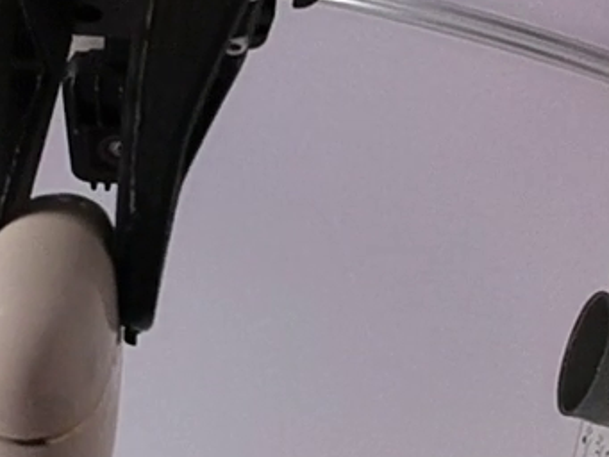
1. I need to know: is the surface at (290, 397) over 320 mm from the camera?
yes
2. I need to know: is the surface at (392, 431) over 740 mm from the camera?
no
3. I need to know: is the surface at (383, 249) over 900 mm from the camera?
no
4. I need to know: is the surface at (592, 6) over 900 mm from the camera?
no
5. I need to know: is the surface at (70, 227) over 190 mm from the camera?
no
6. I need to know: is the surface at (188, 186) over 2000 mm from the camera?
no
